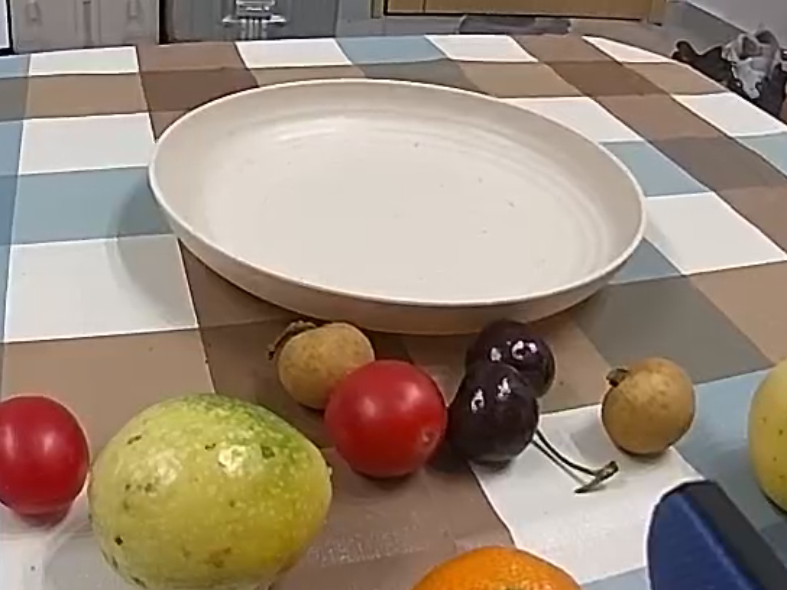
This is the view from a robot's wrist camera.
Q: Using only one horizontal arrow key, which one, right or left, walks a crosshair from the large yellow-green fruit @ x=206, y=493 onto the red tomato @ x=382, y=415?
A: right
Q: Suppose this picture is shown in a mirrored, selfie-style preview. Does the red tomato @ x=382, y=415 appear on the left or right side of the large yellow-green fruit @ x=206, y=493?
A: left
